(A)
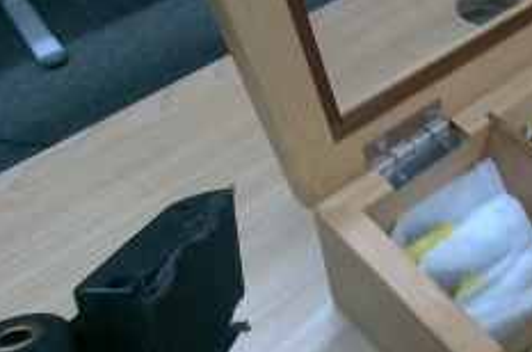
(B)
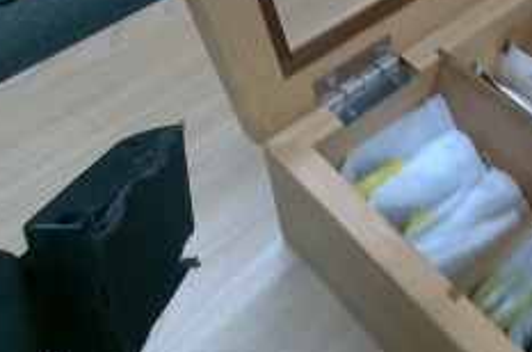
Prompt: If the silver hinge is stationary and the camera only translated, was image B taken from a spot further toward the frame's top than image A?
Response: No.

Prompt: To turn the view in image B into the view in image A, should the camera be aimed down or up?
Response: Up.

